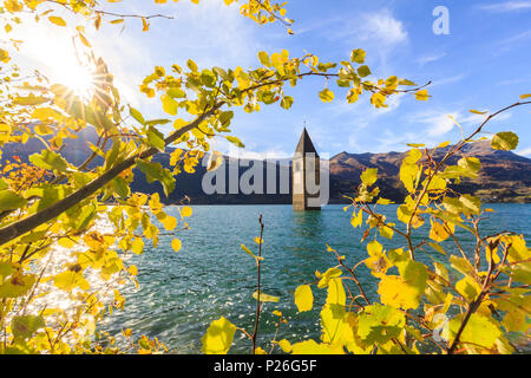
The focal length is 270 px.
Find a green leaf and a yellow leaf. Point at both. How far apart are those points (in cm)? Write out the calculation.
Green leaf: pixel (404, 286), depth ≈ 31.5 cm
Yellow leaf: pixel (218, 337), depth ≈ 32.8 cm
Gap in the image plane ≈ 22.6 cm
Depth gap = 32.8 − 31.5 = 1.3 cm
Straight-line distance = √(gap in the image plane² + depth gap²) = √(22.6² + 1.3²) = 22.6 cm
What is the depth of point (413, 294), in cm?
31.2
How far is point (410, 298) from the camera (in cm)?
31.2
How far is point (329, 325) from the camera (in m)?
0.343
